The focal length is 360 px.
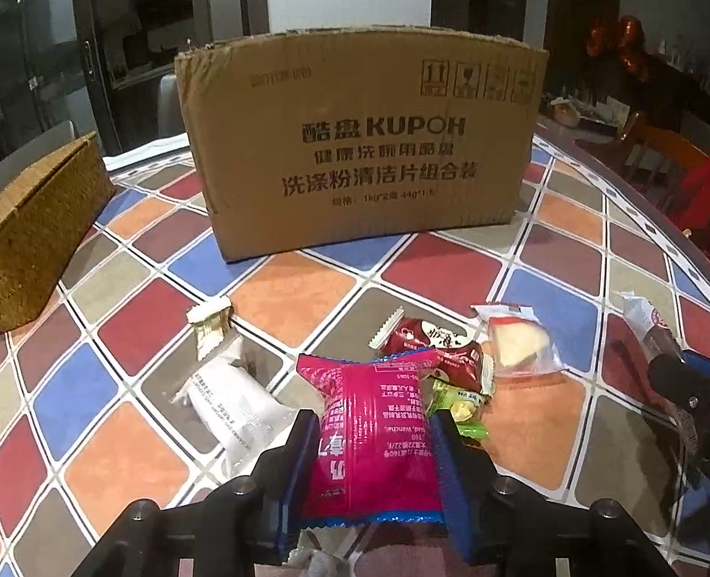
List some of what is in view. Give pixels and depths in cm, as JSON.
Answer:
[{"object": "chequered table", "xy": [118, 467], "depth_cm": 13.8}, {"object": "crinkled magenta foil snack packet", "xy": [371, 445], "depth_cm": 9.7}]

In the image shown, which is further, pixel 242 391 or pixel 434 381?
pixel 434 381

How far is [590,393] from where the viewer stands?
0.521 ft

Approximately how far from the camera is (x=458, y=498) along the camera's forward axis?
0.07m

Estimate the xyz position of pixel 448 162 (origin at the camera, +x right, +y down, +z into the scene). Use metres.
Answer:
(0.062, -0.087, 0.225)

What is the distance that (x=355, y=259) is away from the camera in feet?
0.81

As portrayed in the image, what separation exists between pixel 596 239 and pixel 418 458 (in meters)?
0.28

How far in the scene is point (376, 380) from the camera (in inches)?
4.47

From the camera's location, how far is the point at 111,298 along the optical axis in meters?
0.23

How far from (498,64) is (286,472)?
9.27 inches

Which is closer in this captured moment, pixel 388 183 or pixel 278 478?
pixel 278 478

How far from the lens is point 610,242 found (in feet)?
0.87

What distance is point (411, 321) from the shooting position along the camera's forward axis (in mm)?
180

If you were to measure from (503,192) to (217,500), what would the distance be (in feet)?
0.87

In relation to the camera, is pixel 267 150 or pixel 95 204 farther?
pixel 95 204

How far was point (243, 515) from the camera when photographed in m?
0.06

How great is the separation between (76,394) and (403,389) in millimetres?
209

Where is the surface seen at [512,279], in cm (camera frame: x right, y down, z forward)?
(10.8, -0.8, 22.7)
